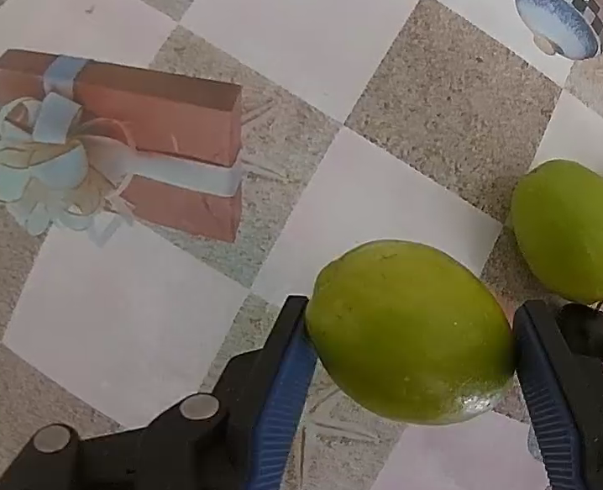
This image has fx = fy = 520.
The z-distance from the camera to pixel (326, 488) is 16.3 centimeters.
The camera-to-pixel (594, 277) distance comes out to 14.2 centimeters.
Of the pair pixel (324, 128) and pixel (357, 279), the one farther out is pixel (324, 128).
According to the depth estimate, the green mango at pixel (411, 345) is 9.8 centimeters from the camera.
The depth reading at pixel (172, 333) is 15.9 centimeters.
